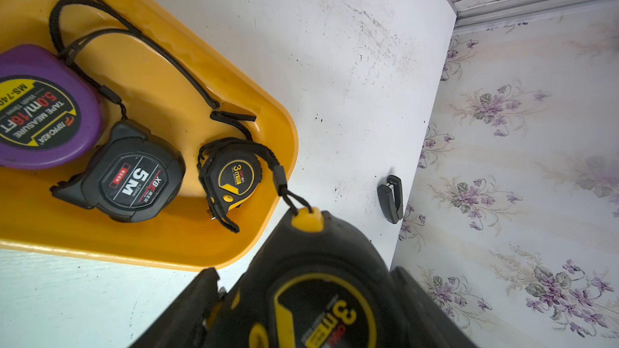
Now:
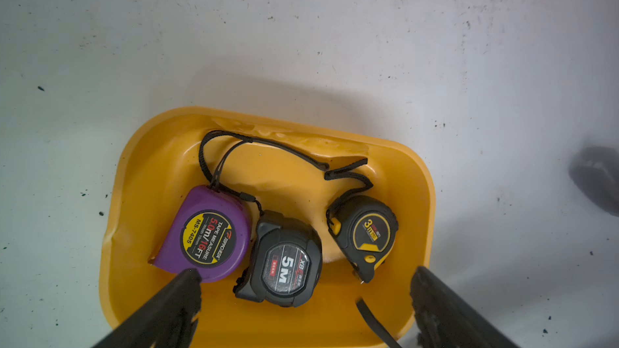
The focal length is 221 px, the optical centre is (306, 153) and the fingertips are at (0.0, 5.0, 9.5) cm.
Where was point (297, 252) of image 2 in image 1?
[155, 168]
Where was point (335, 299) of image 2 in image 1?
[180, 230]
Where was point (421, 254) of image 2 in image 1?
[268, 208]
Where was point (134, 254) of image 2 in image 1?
out of view
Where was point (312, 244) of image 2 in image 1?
[175, 166]
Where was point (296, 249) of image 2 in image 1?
[155, 165]
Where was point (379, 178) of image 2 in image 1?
[260, 139]
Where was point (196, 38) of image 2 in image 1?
out of view
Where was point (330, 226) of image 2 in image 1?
[200, 161]
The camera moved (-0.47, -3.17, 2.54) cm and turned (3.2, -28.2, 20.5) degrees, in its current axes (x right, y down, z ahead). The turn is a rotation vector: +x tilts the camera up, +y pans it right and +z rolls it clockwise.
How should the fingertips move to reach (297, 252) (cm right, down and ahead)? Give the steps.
In image 1: (155, 168)
Lens distortion: small, but non-square pixels can throw off triangulation
Depth by eye ≈ 19.1 cm
Right of the camera ≈ -0.8 cm
Down from the camera ≈ 8.0 cm
From the fingertips = (right, down, depth) − fingertips = (-0.8, 8.0, 19.1) − (0.0, 5.0, 9.5) = (-0.8, 3.0, 9.6) cm
Would closing now pinch that exact spot? no
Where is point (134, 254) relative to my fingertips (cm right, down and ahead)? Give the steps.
In image 1: out of view, so can't triangulate
Depth by eye ≈ 17.2 cm
Right of the camera ≈ -13.4 cm
Down from the camera ≈ 7.4 cm
From the fingertips = (right, down, depth) − fingertips = (-13.4, 7.4, 17.2) − (0.0, 5.0, 9.5) = (-13.4, 2.4, 7.7) cm
Would closing now pinch that exact spot? no
